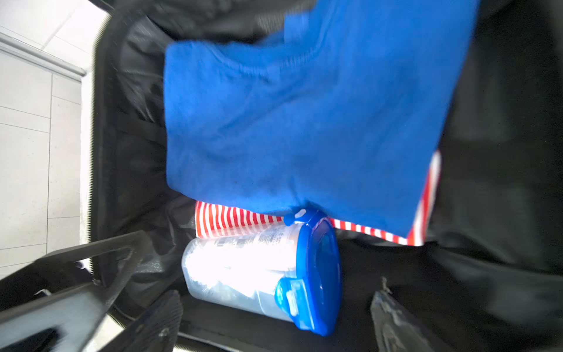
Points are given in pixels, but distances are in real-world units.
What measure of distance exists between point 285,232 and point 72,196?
71.2 cm

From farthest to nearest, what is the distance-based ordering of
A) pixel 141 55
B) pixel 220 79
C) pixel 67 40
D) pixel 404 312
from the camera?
pixel 67 40 > pixel 141 55 > pixel 220 79 > pixel 404 312

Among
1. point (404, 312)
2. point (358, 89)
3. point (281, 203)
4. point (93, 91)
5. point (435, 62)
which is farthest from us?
point (93, 91)

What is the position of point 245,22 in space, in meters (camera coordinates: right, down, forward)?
(-0.030, -0.186, 0.233)

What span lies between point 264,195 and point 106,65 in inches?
9.93

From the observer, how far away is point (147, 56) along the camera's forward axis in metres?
0.260

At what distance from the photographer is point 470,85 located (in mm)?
120

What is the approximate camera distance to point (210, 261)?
19.0 cm

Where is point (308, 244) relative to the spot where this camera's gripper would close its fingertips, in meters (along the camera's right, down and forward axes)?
(0.028, -0.014, 0.045)

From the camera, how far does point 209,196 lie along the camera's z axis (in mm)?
223

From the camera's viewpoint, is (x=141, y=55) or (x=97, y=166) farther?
(x=141, y=55)

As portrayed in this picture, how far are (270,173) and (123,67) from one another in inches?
9.56

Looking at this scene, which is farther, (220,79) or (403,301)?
(220,79)

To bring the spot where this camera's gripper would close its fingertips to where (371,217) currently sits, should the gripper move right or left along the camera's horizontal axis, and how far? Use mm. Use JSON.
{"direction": "right", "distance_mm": 72}

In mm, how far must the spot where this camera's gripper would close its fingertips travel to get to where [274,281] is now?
55

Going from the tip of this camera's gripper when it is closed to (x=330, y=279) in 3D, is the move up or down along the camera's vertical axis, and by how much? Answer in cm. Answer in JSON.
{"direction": "down", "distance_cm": 2.0}

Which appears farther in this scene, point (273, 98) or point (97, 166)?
point (97, 166)

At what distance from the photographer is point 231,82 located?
0.690 ft

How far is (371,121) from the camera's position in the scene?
5.28 inches

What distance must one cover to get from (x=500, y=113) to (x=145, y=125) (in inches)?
13.48

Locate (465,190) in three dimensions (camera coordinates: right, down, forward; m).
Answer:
(0.119, 0.000, 0.120)

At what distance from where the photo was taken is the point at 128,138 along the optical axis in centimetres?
25.5

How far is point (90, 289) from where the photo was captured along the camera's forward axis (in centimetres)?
10.3

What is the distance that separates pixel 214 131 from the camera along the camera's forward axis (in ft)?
0.731

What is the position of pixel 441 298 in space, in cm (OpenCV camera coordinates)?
(12.5, 7.4, 14.4)

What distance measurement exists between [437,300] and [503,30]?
16.2cm

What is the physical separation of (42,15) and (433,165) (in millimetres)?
727
